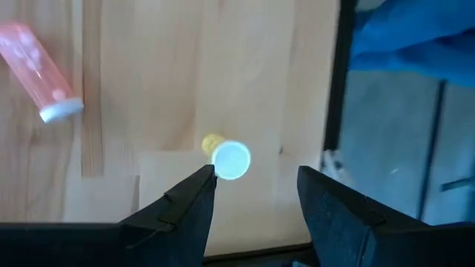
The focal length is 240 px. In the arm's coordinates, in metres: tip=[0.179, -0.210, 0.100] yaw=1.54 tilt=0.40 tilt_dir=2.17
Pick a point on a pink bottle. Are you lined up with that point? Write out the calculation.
Pink bottle: at (24, 53)
Spot straight below the gripper: (209, 142)
Offset right in the image ≈ -0.132 m
Offset up in the image ≈ 0.070 m
Image right, in the arm's axes = (cos(yaw), sin(yaw)) = (cos(1.54), sin(1.54)) = (0.031, 1.000)
Image up, in the arm's axes = (-sin(yaw), cos(yaw)) = (-1.000, 0.031)
Move = offset right * image right + offset up * image up = -0.132 * (0.031, 1.000) + 0.070 * (-1.000, 0.031) = (-0.074, -0.130) m
Target = tip + move = (0.179, -0.210) + (-0.074, -0.130) = (0.105, -0.340) m
Length of the move = sqrt((-0.074)^2 + (-0.130)^2) = 0.150 m
Lined up (within 0.02 m)? 0.150 >= 0.02, so no
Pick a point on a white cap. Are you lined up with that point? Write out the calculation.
White cap: at (68, 107)
Spot straight below the gripper: (209, 142)
Offset right in the image ≈ -0.103 m
Offset up in the image ≈ 0.032 m
Image right, in the arm's axes = (cos(yaw), sin(yaw)) = (cos(1.54), sin(1.54)) = (0.031, 1.000)
Image up, in the arm's axes = (-sin(yaw), cos(yaw)) = (-1.000, 0.031)
Move = offset right * image right + offset up * image up = -0.103 * (0.031, 1.000) + 0.032 * (-1.000, 0.031) = (-0.035, -0.102) m
Target = tip + move = (0.179, -0.210) + (-0.035, -0.102) = (0.144, -0.312) m
Length of the move = sqrt((-0.035)^2 + (-0.102)^2) = 0.108 m
Lined up (within 0.02 m)? 0.108 >= 0.02, so no
